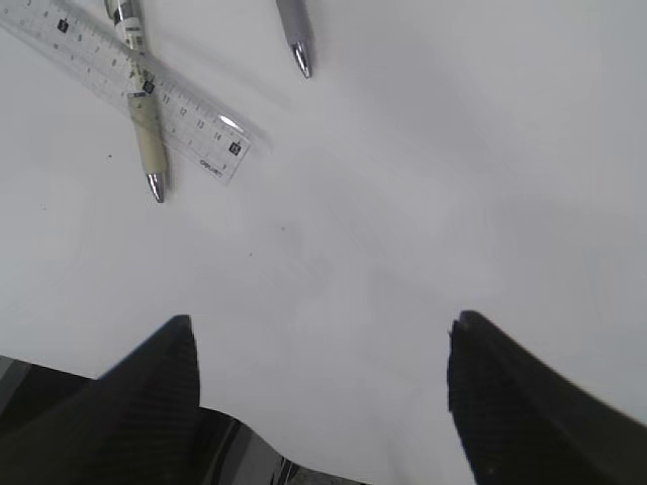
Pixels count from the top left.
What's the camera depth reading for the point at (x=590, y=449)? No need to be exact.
7 cm.
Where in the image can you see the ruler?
(x=152, y=96)
